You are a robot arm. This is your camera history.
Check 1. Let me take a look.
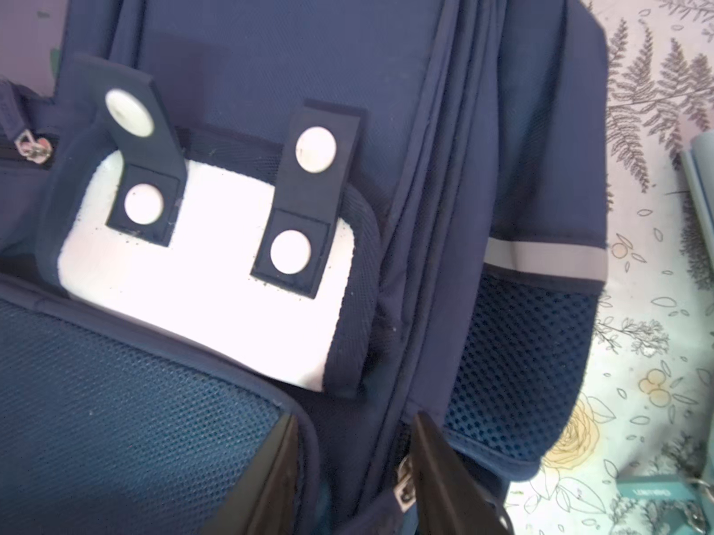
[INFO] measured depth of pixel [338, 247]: 3.9 inches
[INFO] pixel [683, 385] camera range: 6.0 inches
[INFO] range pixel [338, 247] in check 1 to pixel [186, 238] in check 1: 2.3 inches
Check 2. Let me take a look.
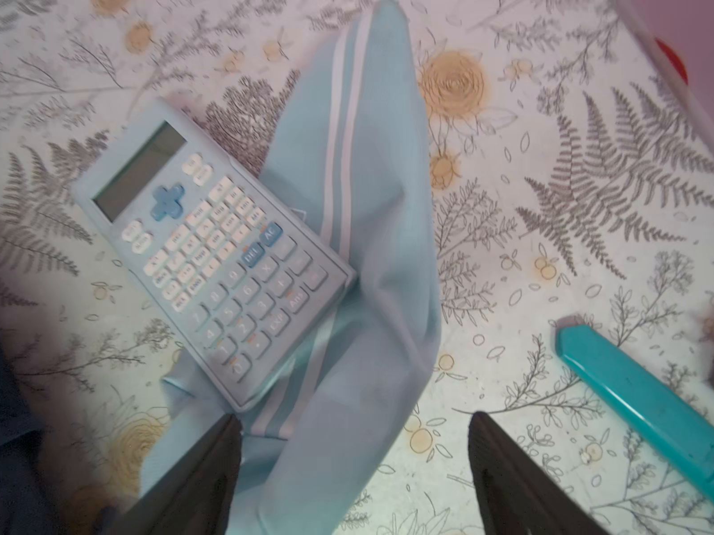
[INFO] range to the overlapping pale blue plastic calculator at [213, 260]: 6.2 inches
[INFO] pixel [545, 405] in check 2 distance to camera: 6.7 inches
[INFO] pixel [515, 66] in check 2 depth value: 7.6 inches
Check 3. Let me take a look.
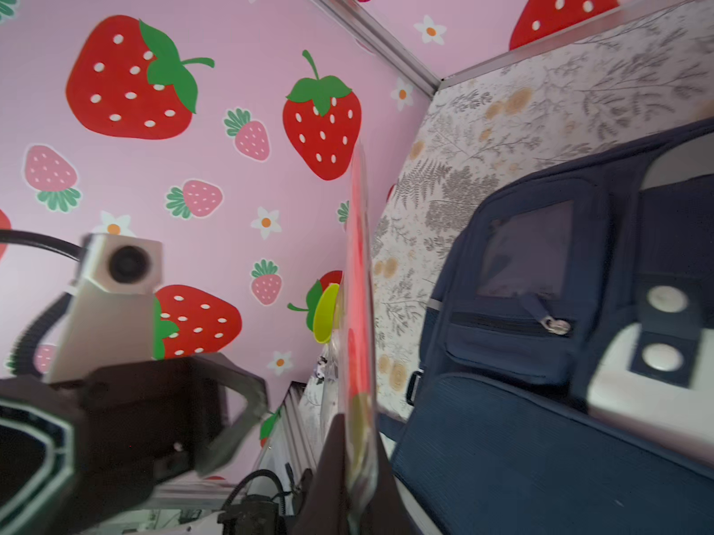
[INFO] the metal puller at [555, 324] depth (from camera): 8.8 inches
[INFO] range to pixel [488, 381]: 9.1 inches
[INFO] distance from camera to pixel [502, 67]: 18.5 inches
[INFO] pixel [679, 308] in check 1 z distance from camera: 6.0 inches
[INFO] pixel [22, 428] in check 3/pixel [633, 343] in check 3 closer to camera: pixel [22, 428] in check 3
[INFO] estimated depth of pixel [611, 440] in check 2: 6.6 inches
